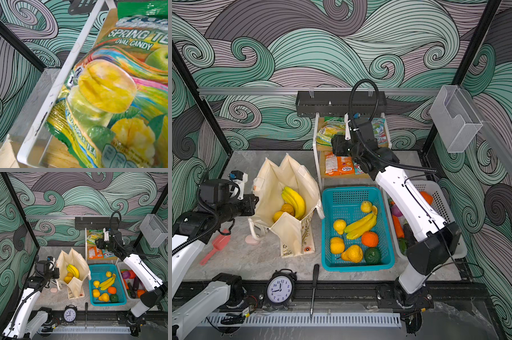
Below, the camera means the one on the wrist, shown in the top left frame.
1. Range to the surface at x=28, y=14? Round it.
Approximately 63 cm.
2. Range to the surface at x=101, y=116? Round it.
Approximately 11 cm.
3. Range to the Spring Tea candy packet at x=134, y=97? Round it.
Approximately 11 cm.
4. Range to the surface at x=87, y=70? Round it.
Approximately 14 cm.
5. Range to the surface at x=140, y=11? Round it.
Approximately 17 cm.
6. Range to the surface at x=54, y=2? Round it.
Approximately 53 cm.
